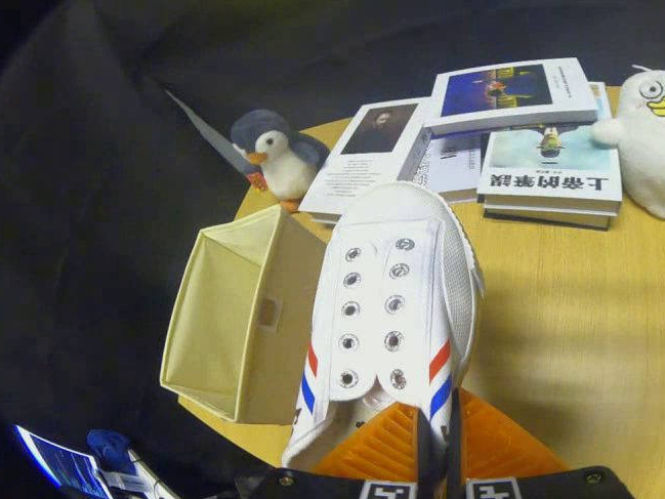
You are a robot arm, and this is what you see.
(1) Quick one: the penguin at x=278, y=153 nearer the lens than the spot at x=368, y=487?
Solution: no
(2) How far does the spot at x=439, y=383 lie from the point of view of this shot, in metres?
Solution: 0.113 metres from the camera.
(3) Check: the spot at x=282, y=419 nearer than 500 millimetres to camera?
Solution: yes
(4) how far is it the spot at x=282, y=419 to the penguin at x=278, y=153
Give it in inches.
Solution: I get 17.9 inches.
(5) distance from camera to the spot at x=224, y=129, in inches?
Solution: It's roughly 43.5 inches from the lens.
